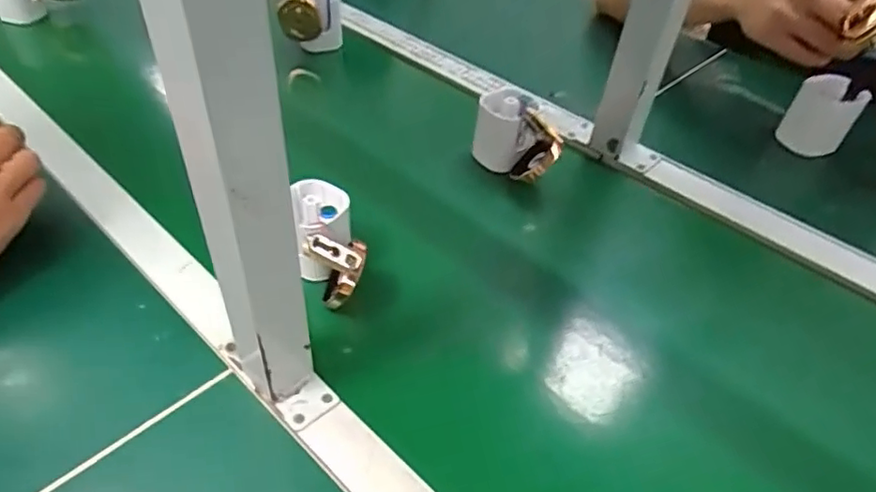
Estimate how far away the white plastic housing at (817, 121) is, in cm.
63.8
